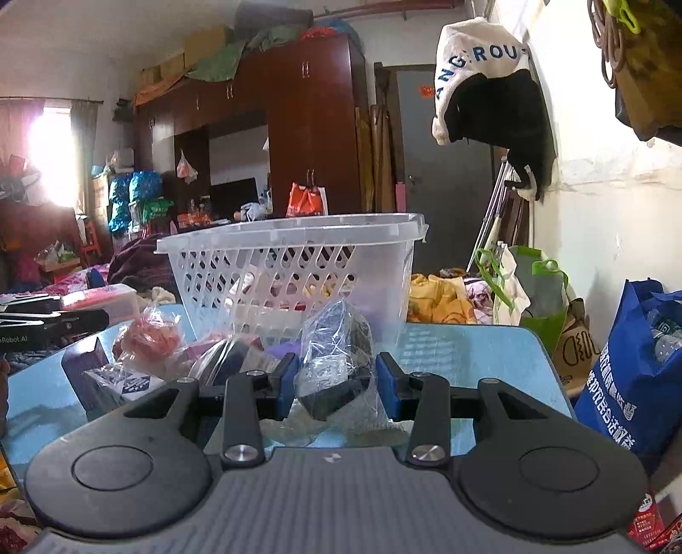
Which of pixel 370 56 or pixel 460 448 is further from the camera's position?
pixel 370 56

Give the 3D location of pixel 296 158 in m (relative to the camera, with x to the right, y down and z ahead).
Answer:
(-0.342, -1.038, 2.481)

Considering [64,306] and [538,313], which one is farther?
[538,313]

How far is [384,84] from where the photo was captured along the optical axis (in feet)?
8.347

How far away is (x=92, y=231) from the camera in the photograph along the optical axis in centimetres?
281.4

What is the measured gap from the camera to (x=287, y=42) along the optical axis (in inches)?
86.42

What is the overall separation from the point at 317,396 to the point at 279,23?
131.77 inches

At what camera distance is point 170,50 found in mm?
2651

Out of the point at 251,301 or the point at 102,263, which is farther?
the point at 102,263

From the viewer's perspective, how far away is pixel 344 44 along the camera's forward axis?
208.0 cm

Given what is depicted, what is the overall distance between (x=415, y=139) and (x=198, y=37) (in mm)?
2630

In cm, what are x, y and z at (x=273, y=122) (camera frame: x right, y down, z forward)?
(-54.5, -138.8, 244.9)

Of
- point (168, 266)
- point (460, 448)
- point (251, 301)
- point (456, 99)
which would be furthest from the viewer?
point (168, 266)

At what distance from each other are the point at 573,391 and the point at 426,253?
2.147 metres

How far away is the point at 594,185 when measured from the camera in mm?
659

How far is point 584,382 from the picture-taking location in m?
0.588

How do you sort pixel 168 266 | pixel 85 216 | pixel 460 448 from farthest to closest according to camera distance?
1. pixel 85 216
2. pixel 168 266
3. pixel 460 448

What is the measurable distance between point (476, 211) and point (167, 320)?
2.656 meters

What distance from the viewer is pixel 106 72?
256.5cm

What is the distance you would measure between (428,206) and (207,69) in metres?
2.536

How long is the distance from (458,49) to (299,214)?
1776mm

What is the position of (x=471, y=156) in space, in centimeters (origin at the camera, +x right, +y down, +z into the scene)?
(112.6, -107.3, 234.9)

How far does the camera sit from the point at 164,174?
297.4cm
